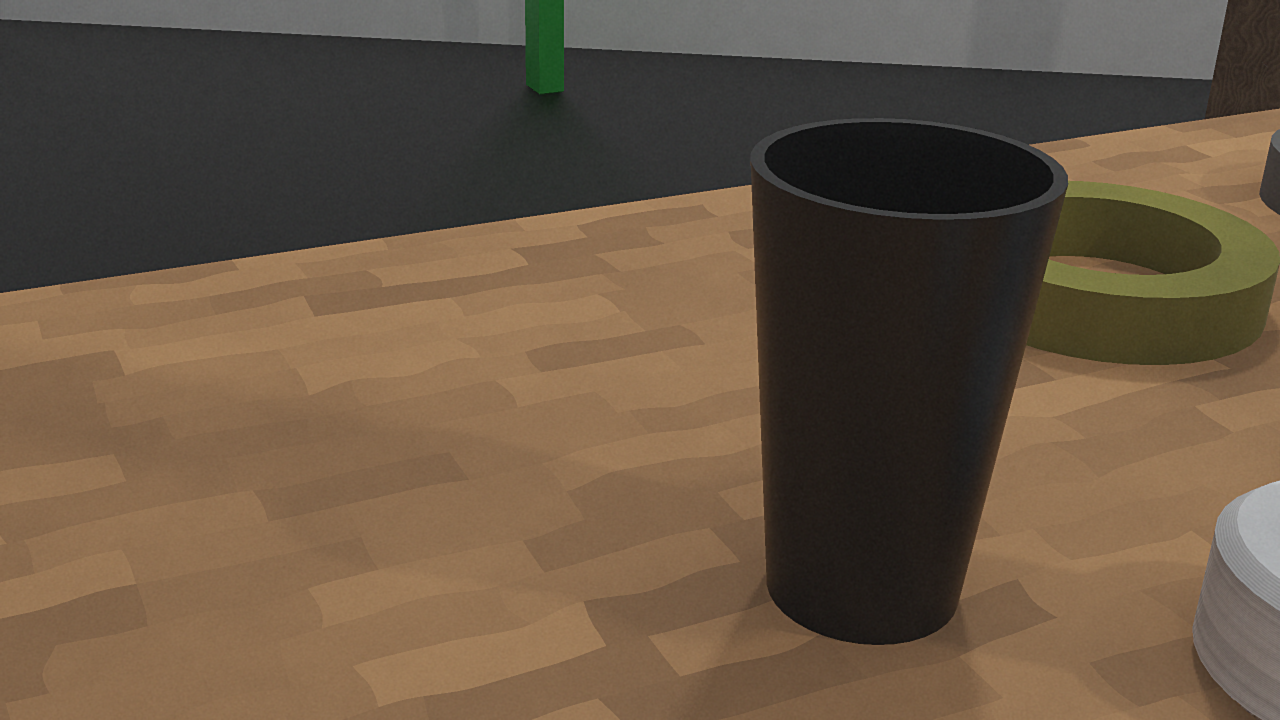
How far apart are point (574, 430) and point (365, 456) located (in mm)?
61

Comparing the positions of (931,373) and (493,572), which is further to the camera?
(493,572)

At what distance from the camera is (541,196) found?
274.6 centimetres

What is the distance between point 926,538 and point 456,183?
253.6 cm

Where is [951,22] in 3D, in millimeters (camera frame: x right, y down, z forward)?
(770, -834, 3622)

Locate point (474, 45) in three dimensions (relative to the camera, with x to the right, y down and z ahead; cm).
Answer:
(-42.4, -80.5, 375.2)

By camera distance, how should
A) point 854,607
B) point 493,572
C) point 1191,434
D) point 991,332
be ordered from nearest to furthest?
1. point 991,332
2. point 854,607
3. point 493,572
4. point 1191,434

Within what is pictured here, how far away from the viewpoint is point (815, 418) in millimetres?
317

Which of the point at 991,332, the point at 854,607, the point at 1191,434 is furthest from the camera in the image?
the point at 1191,434

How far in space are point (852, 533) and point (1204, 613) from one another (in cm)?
8.3

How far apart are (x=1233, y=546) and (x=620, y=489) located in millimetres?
158

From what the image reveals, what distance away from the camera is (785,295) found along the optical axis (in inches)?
12.18

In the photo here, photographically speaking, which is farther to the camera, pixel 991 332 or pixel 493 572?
pixel 493 572

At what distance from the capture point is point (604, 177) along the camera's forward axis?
285.2 cm

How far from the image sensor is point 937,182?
0.34 metres

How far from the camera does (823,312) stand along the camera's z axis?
11.92 inches

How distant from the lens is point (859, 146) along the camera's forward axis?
34.4cm

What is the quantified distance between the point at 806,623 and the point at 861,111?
3.05 metres

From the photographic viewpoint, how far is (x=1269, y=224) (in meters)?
0.60

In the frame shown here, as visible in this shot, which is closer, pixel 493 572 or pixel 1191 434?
pixel 493 572

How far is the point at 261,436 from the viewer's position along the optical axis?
0.42m

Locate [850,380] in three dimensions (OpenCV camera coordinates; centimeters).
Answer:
(4.4, 0.4, 30.7)

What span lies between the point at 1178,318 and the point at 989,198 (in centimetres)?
16.7
